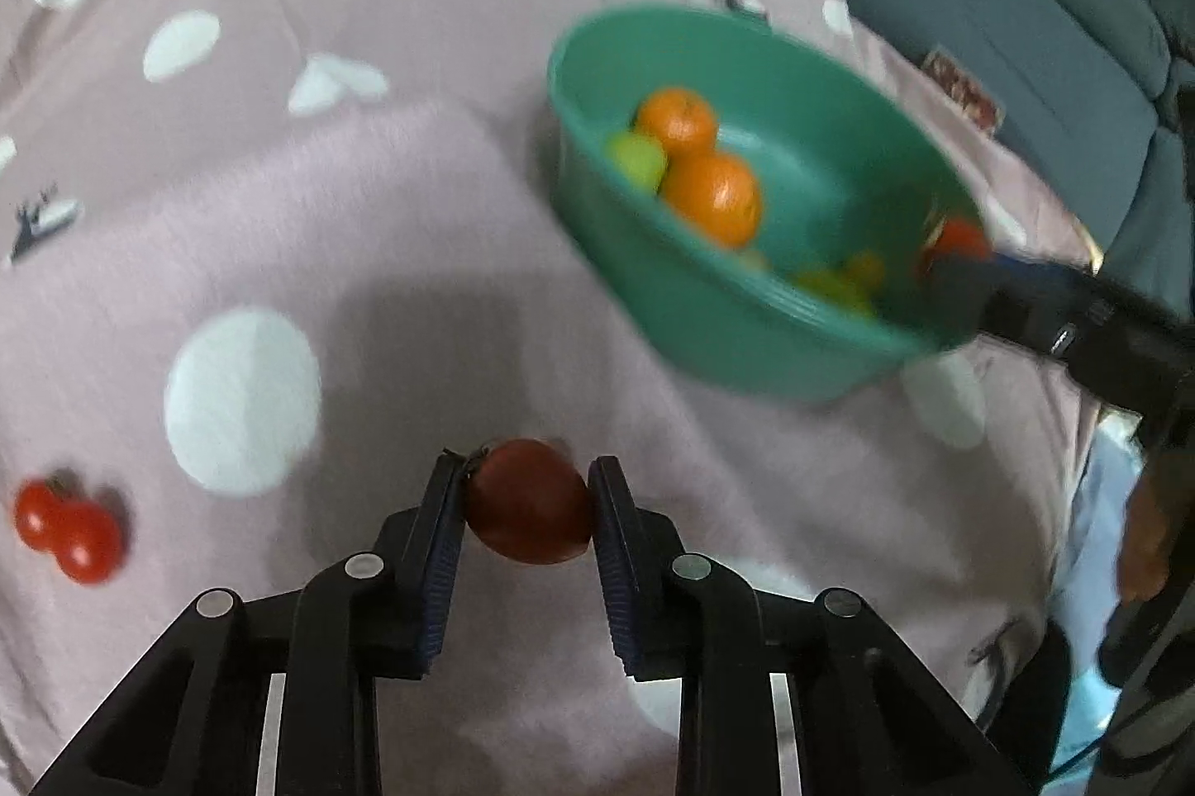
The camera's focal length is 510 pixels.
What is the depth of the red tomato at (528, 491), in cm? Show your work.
Actual size ~ 2.8 cm
Endpoints: (528, 438), (528, 565)
Size in pixels = 565 - 438 = 127 px
Distance = focal length * actual size / size in pixels = 510 * 2.8 / 127 = 11.2 cm
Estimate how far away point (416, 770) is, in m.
0.108
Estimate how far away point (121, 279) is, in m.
0.162
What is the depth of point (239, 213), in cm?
18.2
